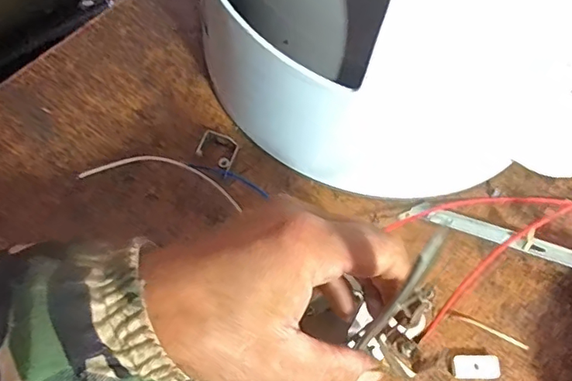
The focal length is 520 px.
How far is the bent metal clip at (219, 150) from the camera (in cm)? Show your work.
Opposite edges: (197, 143), (236, 159)
Real size ≈ 2.7 cm
Apparent size = sqrt((236 - 197)^2 + (159 - 143)^2) = 42 px
Depth = focal length * real size / apparent size = 520 * 2.7 / 42 = 33.4 cm
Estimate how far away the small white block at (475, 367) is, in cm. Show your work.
Opposite edges: (450, 367), (500, 367)
Real size ≈ 2.9 cm
Apparent size = 500 - 450 = 50 px
Depth = focal length * real size / apparent size = 520 * 2.9 / 50 = 30.2 cm
